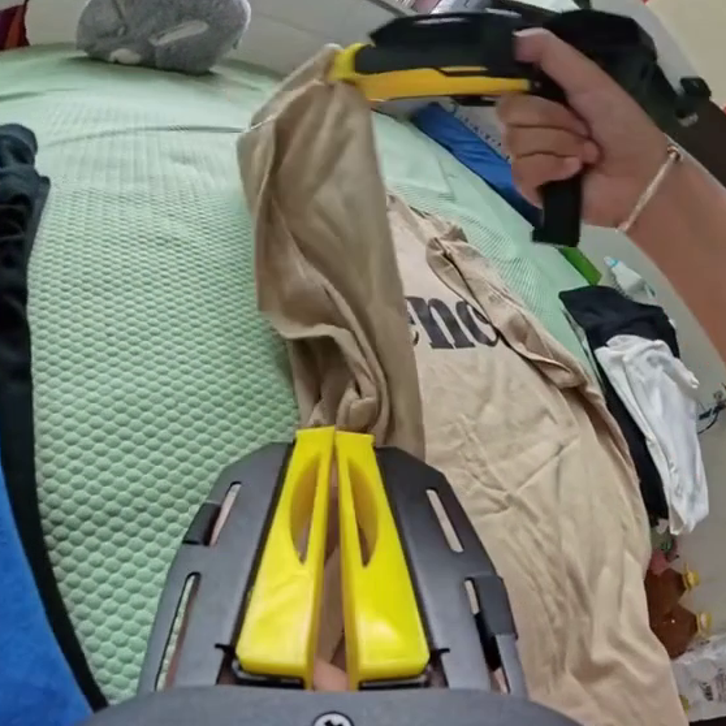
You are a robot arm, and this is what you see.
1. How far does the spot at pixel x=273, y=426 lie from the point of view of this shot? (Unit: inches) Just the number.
8.5
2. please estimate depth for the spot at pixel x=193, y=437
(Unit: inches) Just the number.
7.3
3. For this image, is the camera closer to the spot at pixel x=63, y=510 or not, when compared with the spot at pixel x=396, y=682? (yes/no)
no
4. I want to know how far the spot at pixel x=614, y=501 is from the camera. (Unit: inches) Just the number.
14.2
